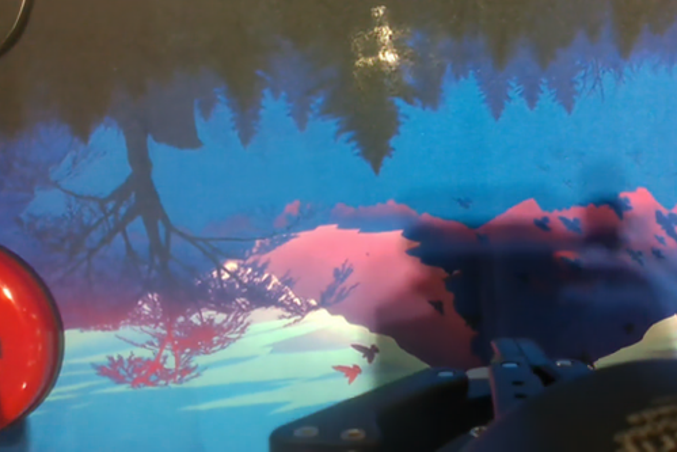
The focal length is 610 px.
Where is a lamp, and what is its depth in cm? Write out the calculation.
Position in the image: (8, 340)
Edge pixels: (16, 255), (16, 421)
Apparent size = 421 - 255 = 166 px
Actual size: about 11.3 cm
Distance from the camera = focal length * actual size / apparent size = 610 * 11.3 / 166 = 41.5 cm
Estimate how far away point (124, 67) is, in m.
0.405
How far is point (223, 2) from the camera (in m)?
0.400
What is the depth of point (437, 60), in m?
0.407
